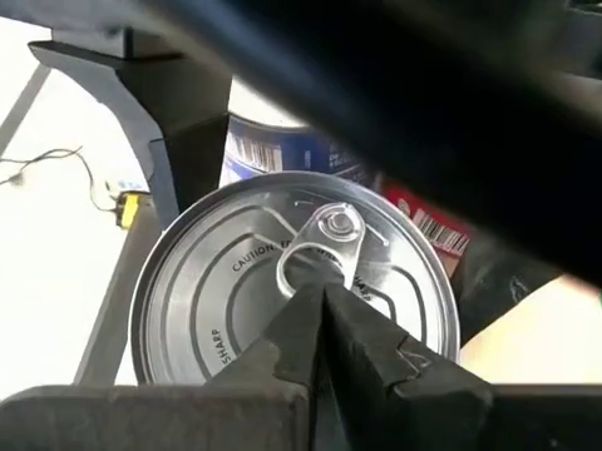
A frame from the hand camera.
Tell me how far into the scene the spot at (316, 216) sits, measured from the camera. 12.7 centimetres
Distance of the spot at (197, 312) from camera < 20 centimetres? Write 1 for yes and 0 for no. 1
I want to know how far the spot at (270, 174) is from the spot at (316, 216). 2.0 centimetres
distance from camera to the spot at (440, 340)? 11.8 centimetres
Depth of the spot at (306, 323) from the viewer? 7.9 centimetres
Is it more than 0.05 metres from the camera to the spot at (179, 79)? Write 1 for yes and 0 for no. 1
